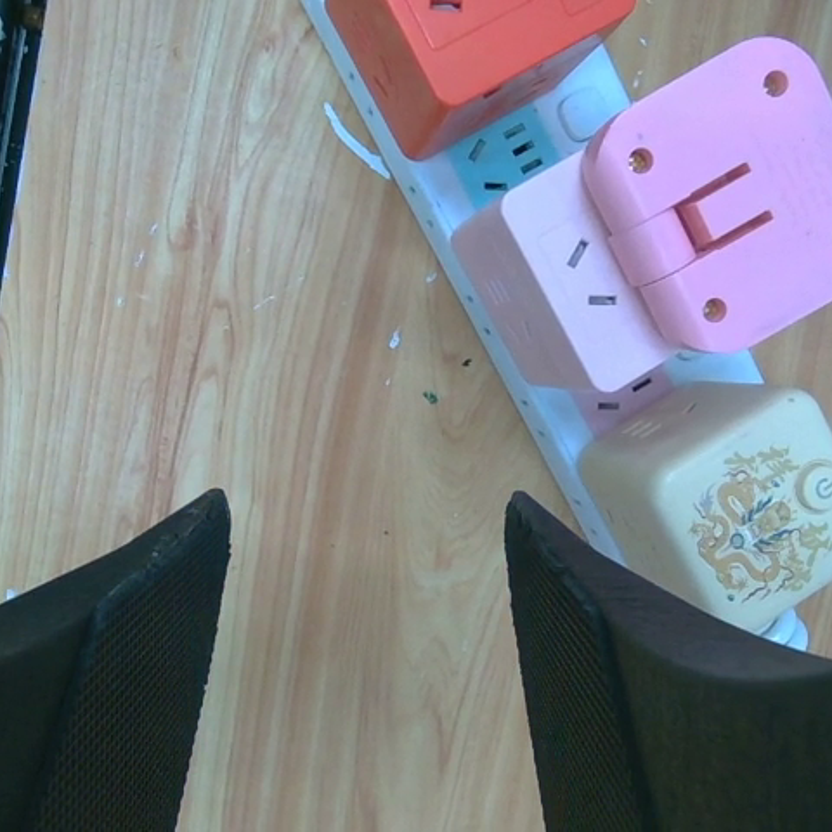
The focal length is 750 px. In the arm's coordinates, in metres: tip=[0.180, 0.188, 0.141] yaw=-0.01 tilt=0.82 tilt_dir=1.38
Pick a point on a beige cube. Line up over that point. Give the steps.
Beige cube: at (728, 503)
Going straight down, the gripper lands at: (314, 442)
Offset right in the picture: about 0.105 m
Offset up in the picture: about -0.009 m
Picture right, in the arm's axes = (cos(yaw), sin(yaw)) = (cos(-0.01), sin(-0.01)) = (1.000, -0.010)
Picture up, in the arm's axes = (-sin(yaw), cos(yaw)) = (0.010, 1.000)
Move = offset right * picture right + offset up * picture up = 0.105 * (1.000, -0.010) + (-0.009) * (0.010, 1.000) = (0.105, -0.010) m
Target = tip + move = (0.180, 0.188) + (0.105, -0.010) = (0.285, 0.178) m
Distance to move = sqrt(0.105^2 + (-0.010)^2) = 0.105 m
Lined up to begin with (within 0.02 m)? 0.105 >= 0.02, so no
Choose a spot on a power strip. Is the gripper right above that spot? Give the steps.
Power strip: at (515, 160)
Going straight down, the gripper lands at: (314, 442)
Offset right in the picture: about 0.064 m
Offset up in the picture: about 0.096 m
Picture right, in the arm's axes = (cos(yaw), sin(yaw)) = (cos(-0.01), sin(-0.01)) = (1.000, -0.010)
Picture up, in the arm's axes = (-sin(yaw), cos(yaw)) = (0.010, 1.000)
Move = offset right * picture right + offset up * picture up = 0.064 * (1.000, -0.010) + 0.096 * (0.010, 1.000) = (0.065, 0.095) m
Target = tip + move = (0.180, 0.188) + (0.065, 0.095) = (0.245, 0.283) m
Distance to move = sqrt(0.065^2 + 0.095^2) = 0.115 m
Lined up (within 0.02 m)? 0.115 >= 0.02, so no
